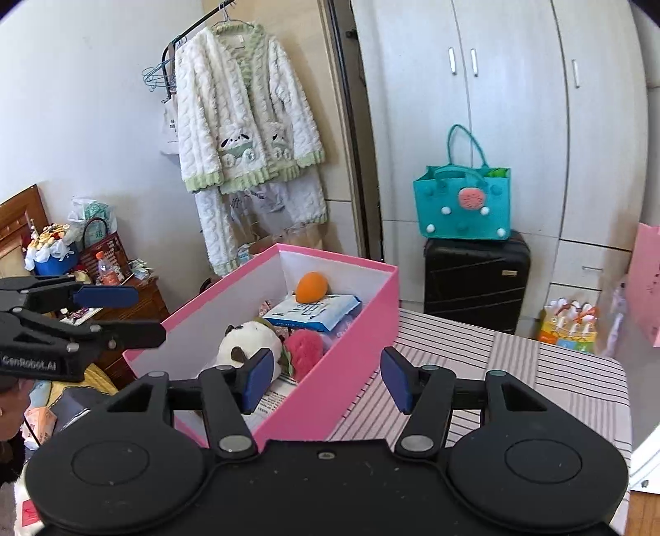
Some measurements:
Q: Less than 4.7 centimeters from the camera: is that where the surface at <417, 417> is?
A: No.
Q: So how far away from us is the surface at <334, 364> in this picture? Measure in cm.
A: 28.0 centimeters.
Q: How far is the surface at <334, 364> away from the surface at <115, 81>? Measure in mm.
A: 1611 millimeters.
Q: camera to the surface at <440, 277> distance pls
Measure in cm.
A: 94.4 centimeters.
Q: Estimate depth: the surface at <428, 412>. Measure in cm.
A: 7.0 centimeters.
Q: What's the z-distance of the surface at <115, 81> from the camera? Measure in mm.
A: 960 millimeters.
